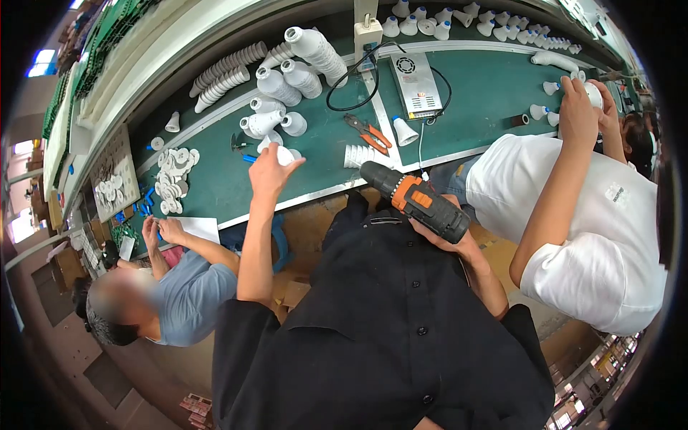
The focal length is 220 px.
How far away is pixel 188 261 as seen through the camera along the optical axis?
0.72m

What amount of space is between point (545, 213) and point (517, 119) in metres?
0.63

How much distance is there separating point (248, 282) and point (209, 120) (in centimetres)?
64.3

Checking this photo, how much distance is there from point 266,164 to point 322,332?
377mm

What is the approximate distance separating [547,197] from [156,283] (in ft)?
3.65

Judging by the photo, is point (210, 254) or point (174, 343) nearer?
point (174, 343)

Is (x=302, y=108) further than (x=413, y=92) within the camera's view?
Yes

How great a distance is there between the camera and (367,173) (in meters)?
0.34

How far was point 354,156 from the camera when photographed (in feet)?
1.96

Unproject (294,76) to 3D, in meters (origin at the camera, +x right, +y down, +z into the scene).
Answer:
(-0.107, -0.329, 0.442)

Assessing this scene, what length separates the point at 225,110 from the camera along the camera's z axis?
0.66 m

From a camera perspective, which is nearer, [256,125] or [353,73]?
[256,125]

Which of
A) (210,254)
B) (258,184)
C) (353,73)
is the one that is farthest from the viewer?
(210,254)

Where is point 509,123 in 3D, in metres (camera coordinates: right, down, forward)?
(0.648, -0.349, 0.603)

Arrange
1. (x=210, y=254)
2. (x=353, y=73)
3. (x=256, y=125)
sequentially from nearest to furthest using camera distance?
(x=256, y=125) < (x=353, y=73) < (x=210, y=254)

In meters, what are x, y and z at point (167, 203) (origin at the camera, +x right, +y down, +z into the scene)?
(-0.757, -0.050, 0.750)

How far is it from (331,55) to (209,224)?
2.375ft

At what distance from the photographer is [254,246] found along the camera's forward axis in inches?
16.81

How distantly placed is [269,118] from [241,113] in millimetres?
241

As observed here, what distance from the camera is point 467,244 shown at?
32.6cm

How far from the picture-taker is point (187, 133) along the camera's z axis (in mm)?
689

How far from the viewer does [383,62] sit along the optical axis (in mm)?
578

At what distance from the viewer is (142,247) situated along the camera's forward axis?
87.4cm
